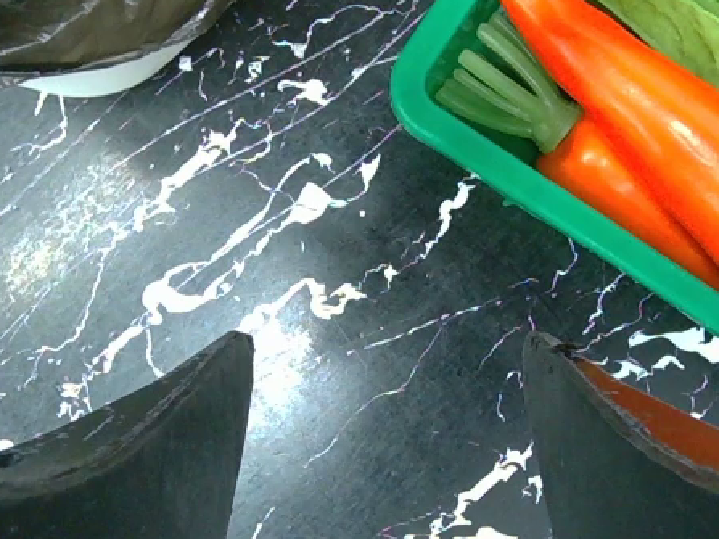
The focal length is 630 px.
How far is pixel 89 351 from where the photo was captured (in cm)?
28.4

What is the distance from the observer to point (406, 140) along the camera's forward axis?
10.69 inches

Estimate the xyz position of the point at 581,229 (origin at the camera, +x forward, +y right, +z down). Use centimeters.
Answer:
(20.9, 7.5, -1.4)

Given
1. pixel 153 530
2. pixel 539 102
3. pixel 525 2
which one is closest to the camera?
pixel 153 530

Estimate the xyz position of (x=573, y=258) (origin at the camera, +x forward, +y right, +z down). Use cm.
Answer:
(27.1, 9.4, -0.5)

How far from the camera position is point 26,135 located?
28.0 cm

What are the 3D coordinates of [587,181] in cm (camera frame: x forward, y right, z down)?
(22.6, 8.4, -3.2)

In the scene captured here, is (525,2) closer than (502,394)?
Yes

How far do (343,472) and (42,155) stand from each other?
19.1cm

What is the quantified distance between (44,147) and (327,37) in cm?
13.1

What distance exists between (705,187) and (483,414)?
134 mm

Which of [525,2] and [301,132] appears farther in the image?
[301,132]

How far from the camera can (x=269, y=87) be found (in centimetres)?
27.3

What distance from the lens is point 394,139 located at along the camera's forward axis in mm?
272

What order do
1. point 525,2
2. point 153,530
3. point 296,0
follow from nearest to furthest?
point 153,530 → point 525,2 → point 296,0

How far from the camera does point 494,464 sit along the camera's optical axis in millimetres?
278

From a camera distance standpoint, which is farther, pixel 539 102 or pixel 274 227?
pixel 274 227

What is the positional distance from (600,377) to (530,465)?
0.185 metres

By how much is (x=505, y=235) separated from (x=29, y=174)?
0.209m

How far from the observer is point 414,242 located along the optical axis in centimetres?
27.4

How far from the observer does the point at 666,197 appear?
20.8 centimetres

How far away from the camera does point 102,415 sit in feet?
0.318
